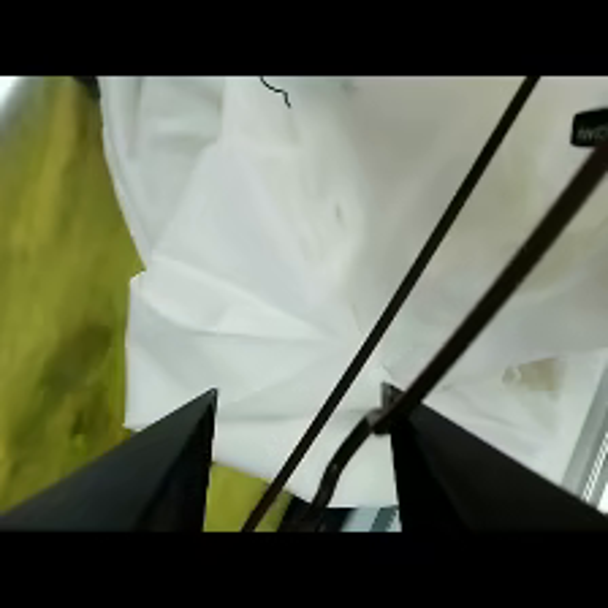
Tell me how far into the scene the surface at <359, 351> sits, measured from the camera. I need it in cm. Somewhere near 31.2 centimeters.
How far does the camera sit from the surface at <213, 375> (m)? The camera is 0.285 meters from the surface at <213, 375>.
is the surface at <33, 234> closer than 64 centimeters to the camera Yes
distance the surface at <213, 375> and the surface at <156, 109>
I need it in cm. Around 12.6 centimeters.
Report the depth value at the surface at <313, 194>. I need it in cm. Looks like 30.0 centimeters.
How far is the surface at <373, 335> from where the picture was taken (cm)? The depth is 31.4 centimeters.
